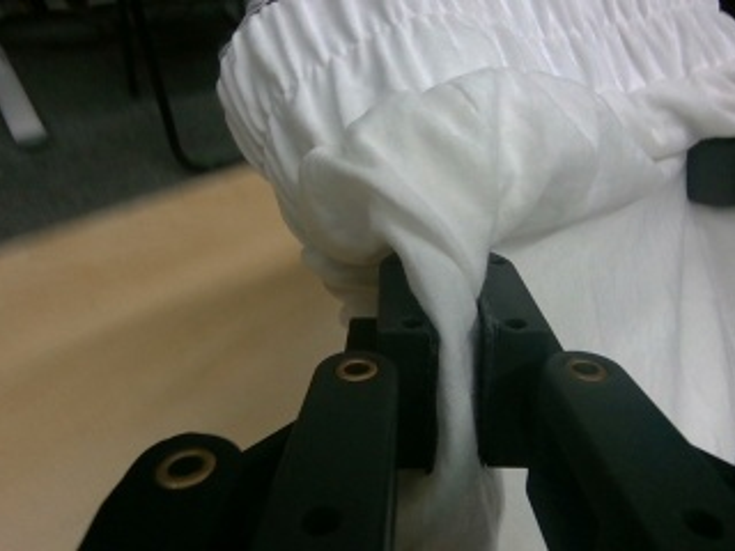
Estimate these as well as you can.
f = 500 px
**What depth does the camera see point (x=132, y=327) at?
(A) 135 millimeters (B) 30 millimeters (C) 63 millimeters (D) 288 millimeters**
(D)

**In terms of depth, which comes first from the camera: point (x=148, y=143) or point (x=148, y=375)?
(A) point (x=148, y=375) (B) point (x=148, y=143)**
(A)

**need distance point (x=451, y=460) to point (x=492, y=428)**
9 millimeters.

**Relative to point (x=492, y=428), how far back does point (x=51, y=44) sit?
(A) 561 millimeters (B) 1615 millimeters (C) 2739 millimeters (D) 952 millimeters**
(B)

